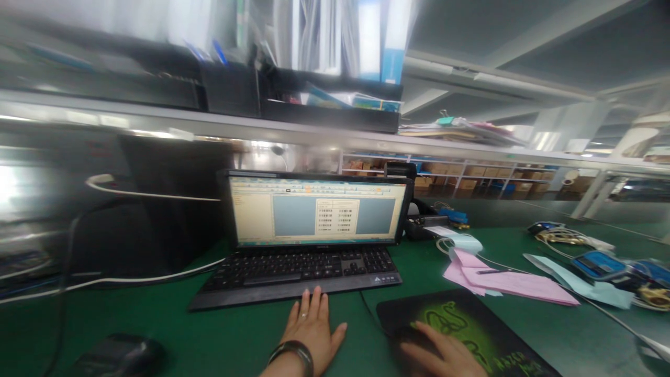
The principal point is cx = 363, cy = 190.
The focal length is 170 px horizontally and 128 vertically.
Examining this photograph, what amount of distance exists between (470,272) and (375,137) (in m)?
0.57

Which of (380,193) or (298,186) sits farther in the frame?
(380,193)

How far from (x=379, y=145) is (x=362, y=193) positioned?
16.0 cm

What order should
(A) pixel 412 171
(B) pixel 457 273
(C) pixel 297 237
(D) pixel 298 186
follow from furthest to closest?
1. (A) pixel 412 171
2. (B) pixel 457 273
3. (C) pixel 297 237
4. (D) pixel 298 186

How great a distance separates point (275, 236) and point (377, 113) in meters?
0.45

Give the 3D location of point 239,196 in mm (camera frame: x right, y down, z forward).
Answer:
(-280, 19, 374)

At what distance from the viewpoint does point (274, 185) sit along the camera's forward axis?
1.236 feet

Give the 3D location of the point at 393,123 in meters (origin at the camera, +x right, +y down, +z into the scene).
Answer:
(0.061, -0.176, 0.331)

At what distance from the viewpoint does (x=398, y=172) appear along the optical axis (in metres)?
0.91

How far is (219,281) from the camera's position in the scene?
0.36 metres

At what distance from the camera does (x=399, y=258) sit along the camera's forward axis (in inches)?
21.56

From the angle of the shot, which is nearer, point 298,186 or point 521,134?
point 298,186

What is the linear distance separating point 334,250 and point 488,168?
678.2 centimetres

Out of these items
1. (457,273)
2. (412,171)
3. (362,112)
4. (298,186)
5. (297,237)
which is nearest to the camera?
(362,112)

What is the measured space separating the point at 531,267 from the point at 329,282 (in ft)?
2.14

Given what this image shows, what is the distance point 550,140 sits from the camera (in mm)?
511

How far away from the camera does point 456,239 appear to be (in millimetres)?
525

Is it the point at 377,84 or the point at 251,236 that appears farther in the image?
the point at 251,236

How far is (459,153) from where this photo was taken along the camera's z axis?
1.456 feet

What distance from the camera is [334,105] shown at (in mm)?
307

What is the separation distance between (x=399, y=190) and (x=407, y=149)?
14.2cm

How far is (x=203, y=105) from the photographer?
0.901ft

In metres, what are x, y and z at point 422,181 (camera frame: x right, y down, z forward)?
(1.865, -0.349, 5.144)
